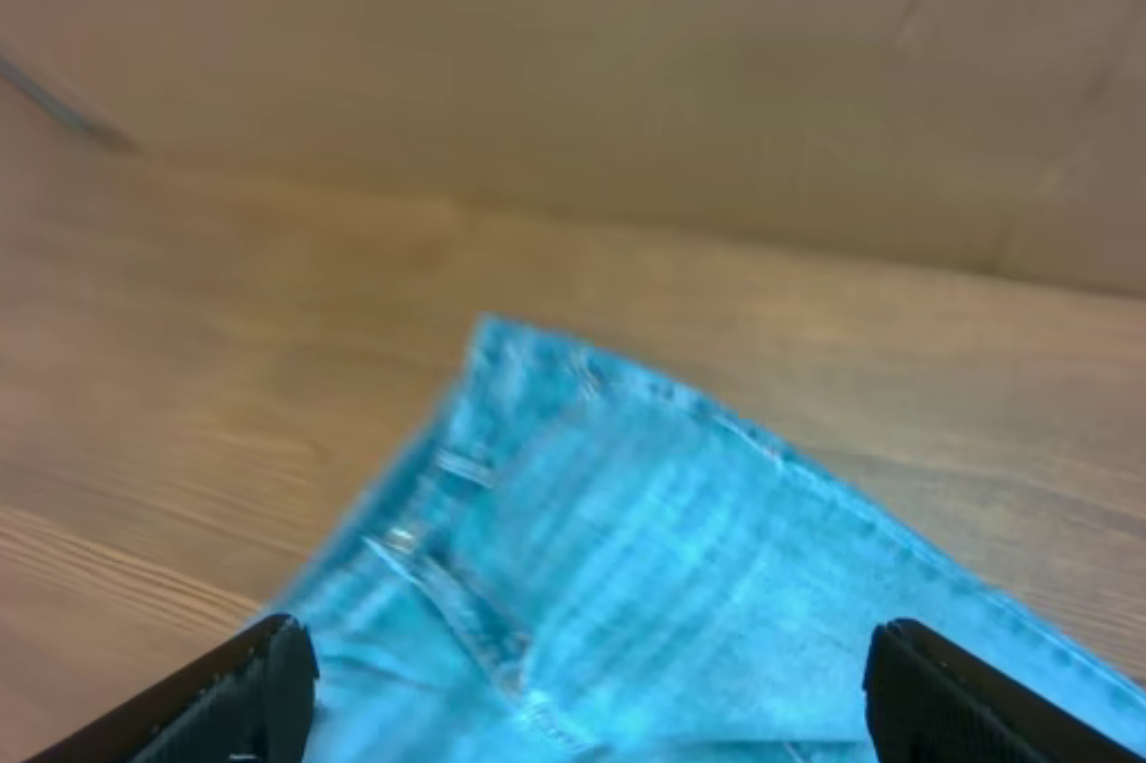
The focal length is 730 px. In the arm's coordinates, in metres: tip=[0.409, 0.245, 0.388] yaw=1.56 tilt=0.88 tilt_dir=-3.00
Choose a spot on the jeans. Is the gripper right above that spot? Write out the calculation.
Jeans: at (618, 575)
Spot straight below the gripper: (695, 710)
Error right in the image ≈ -0.041 m
Error up in the image ≈ 0.073 m
Image right, in the arm's axes = (cos(yaw), sin(yaw)) = (cos(1.56), sin(1.56)) = (0.011, 1.000)
Image up, in the arm's axes = (-sin(yaw), cos(yaw)) = (-1.000, 0.011)
Move = error right × image right + error up × image up = -0.041 × (0.011, 1.000) + 0.073 × (-1.000, 0.011) = (-0.073, -0.040) m
Target = tip + move = (0.409, 0.245) + (-0.073, -0.040) = (0.336, 0.205) m
Length of the move = √((-0.073)² + (-0.040)²) = 0.083 m
Lined up (within 0.02 m)? 0.083 ≥ 0.02, so no
